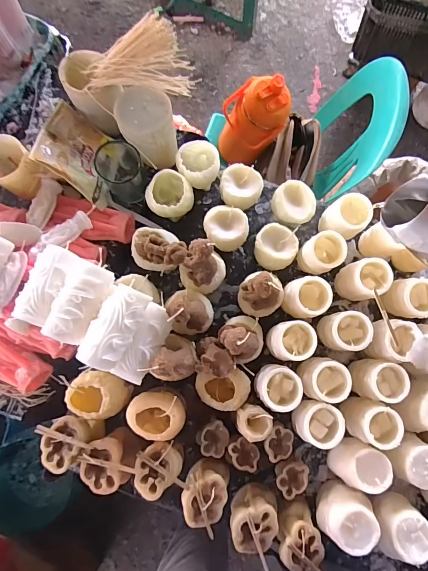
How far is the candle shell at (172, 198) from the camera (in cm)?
58.6
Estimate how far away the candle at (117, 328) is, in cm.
47.1
